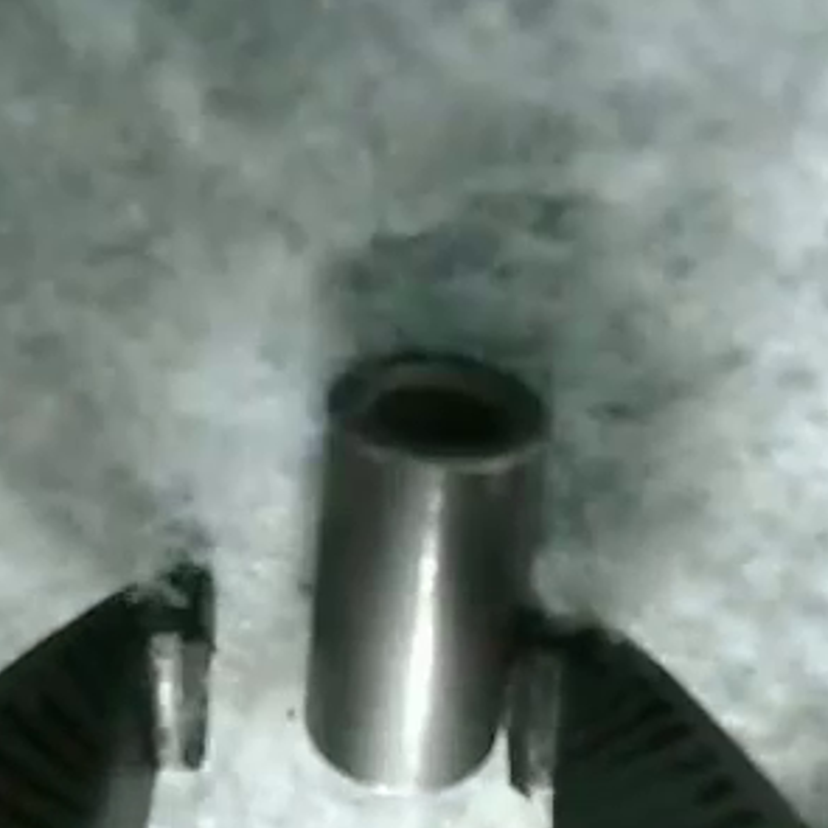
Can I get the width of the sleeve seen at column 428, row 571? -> 1.8 centimetres or so.
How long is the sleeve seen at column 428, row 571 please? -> It's about 3.7 centimetres long.
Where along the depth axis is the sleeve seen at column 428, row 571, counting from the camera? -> Its depth is about 9.4 centimetres.
